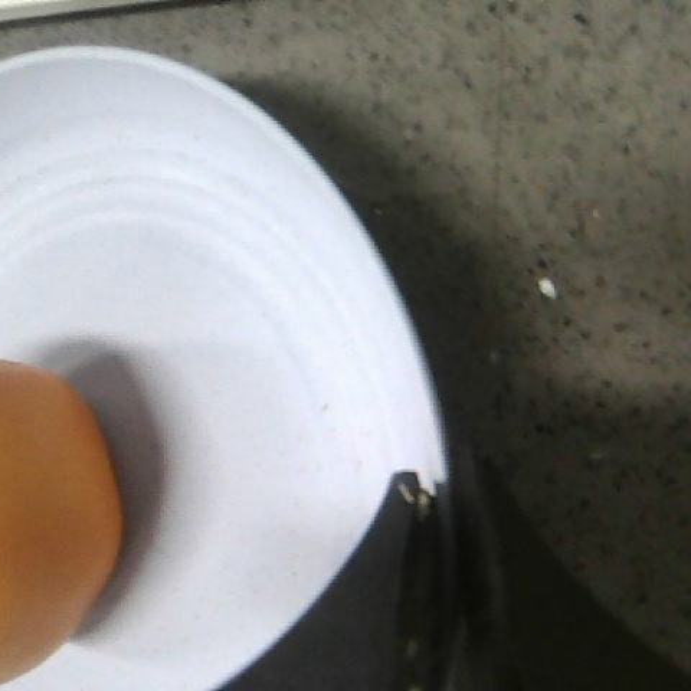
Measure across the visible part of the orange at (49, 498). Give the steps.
Real size ≈ 6.1 cm
Edge pixels: (49, 373), (49, 654)
Size in pixels = 654 - 373 = 281 px
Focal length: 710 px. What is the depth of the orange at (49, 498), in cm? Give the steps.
Depth = focal length × real size / size in pixels = 710 × 6.1 / 281 = 15.4 cm
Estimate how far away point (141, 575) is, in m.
0.172
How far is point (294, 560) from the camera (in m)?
0.159
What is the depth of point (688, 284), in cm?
15.0
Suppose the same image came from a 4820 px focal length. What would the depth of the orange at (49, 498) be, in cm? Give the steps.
Depth = focal length × real size / size in pixels = 4820 × 6.1 / 281 = 104.6 cm
